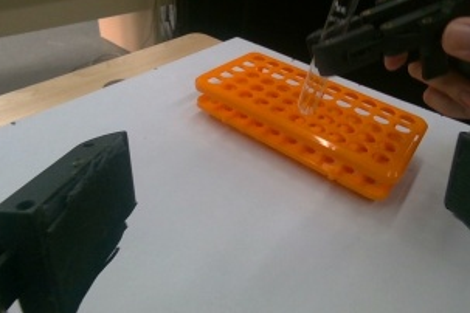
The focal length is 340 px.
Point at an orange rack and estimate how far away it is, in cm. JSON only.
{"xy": [355, 141], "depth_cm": 32.6}
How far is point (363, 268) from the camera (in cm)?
26.9
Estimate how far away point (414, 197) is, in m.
0.339
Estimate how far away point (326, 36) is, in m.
0.222
